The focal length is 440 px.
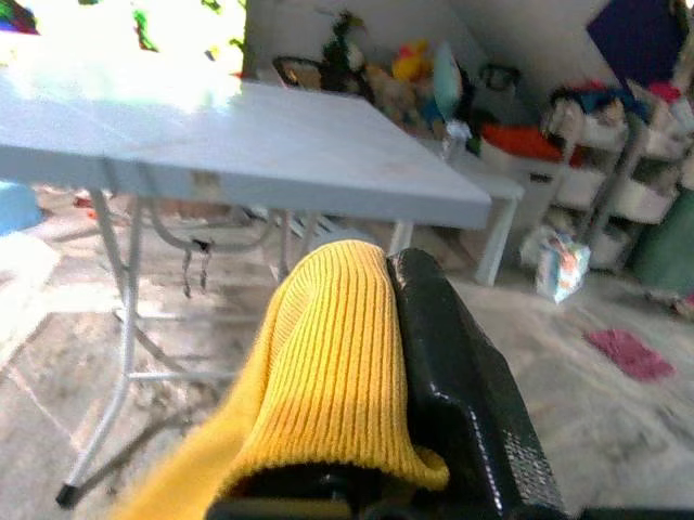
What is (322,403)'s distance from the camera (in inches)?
2.41

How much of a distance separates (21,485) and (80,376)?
265 millimetres

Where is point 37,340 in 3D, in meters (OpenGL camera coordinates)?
(-0.798, -0.218, -1.128)

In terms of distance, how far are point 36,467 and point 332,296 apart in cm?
108.8

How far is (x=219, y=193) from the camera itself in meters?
0.508

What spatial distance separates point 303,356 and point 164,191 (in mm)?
482

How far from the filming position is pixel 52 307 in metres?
1.241

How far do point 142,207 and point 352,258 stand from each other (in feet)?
3.037

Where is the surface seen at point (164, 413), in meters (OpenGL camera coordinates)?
(-0.431, -0.370, -1.032)

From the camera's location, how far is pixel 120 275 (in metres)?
0.934

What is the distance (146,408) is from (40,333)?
38.9cm

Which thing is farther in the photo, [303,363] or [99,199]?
[99,199]

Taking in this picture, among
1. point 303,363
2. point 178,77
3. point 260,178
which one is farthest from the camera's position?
point 178,77

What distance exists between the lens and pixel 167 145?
0.536 meters

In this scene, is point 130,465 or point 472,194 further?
point 130,465

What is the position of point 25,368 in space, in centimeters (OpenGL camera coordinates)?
(-77.2, -27.0, -105.2)

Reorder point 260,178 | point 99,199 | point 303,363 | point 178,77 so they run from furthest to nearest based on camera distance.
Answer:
point 178,77 > point 99,199 > point 260,178 > point 303,363

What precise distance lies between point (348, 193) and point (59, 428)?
863 millimetres

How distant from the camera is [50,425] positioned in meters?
0.945

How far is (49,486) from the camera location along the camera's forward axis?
2.772ft

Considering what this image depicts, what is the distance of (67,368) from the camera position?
1075 millimetres

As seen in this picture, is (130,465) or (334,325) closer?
(334,325)

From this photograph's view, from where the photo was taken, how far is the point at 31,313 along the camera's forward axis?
120.7 cm
